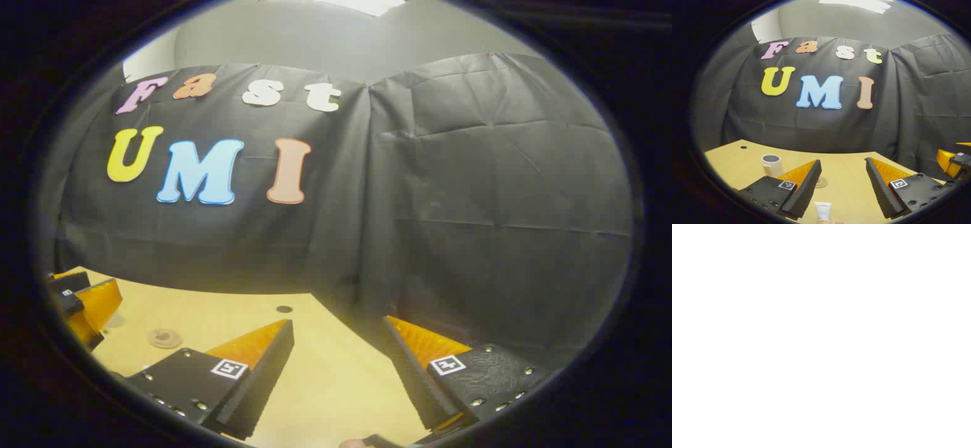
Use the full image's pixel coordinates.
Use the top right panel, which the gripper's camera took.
Report the depth value at the cup located at [771, 164]. (Unit: centimeters)
35.1
Report the depth value at the coaster located at [820, 182]. (Unit: centimeters)
36.2
Report the depth value at point [834, 149]. (Unit: centimeters)
85.6
Report the depth value at point [826, 141]. (Unit: centimeters)
86.2
Report the depth value at the desktop located at [846, 183]. (Unit: centimeters)
33.8
Report the depth value at point [830, 187]. (Unit: centimeters)
32.1
Please tell me the depth of point [826, 121] as seen from the camera. (Unit: centimeters)
87.4
